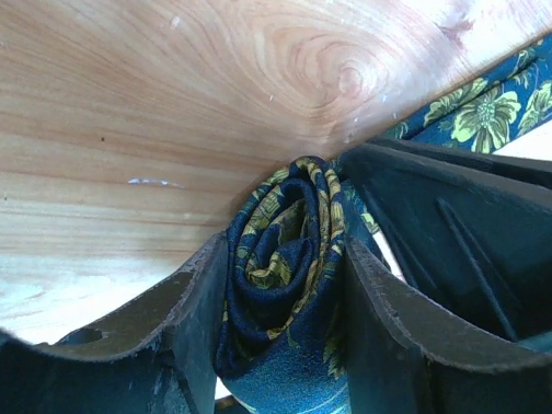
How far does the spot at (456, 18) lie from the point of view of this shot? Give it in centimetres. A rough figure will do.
Close to 19 cm.

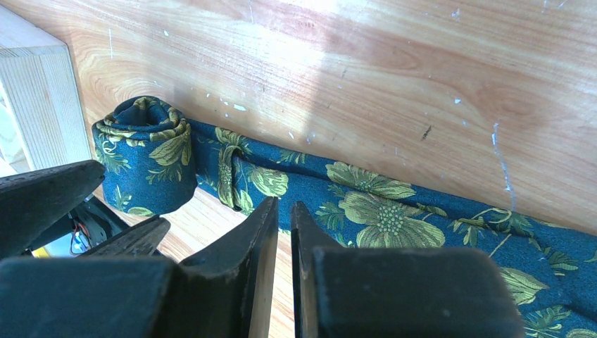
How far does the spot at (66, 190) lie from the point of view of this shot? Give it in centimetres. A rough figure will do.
Close to 13 cm.

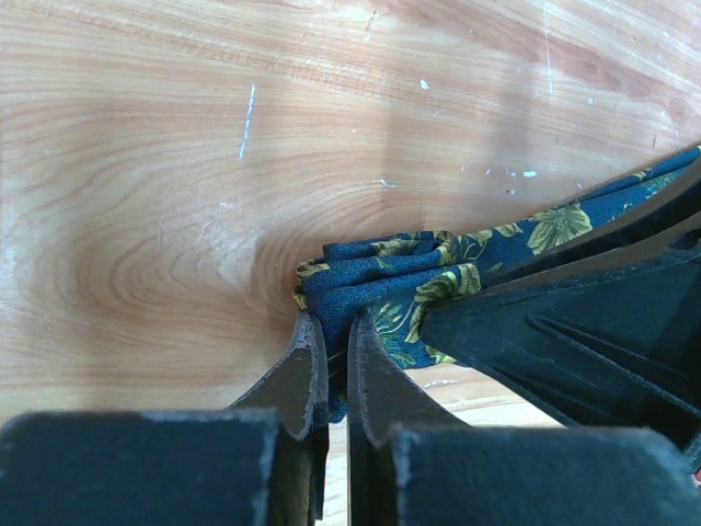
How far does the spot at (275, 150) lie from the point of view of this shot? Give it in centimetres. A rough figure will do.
Close to 15 cm.

